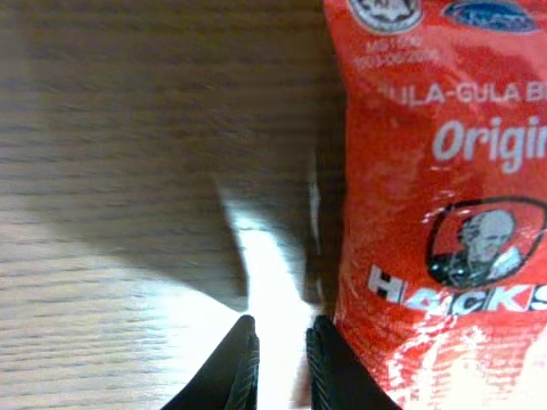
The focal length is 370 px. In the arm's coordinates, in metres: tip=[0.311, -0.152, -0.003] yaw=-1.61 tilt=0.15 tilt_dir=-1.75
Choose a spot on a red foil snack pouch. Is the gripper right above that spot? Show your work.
Red foil snack pouch: at (488, 297)
Spot straight below the gripper: (272, 313)
Error right in the picture ≈ 0.039 m
Error up in the picture ≈ 0.026 m
Picture right, in the arm's axes = (cos(yaw), sin(yaw)) = (cos(-1.61), sin(-1.61)) = (-0.039, -0.999)
Picture up, in the arm's axes = (-sin(yaw), cos(yaw)) = (0.999, -0.039)
Move = error right * picture right + error up * picture up = 0.039 * (-0.039, -0.999) + 0.026 * (0.999, -0.039) = (0.024, -0.040) m
Target = tip + move = (0.311, -0.152) + (0.024, -0.040) = (0.335, -0.192) m
Distance to move = sqrt(0.024^2 + (-0.040)^2) = 0.047 m
Lined up (within 0.02 m)? 0.047 >= 0.02, so no
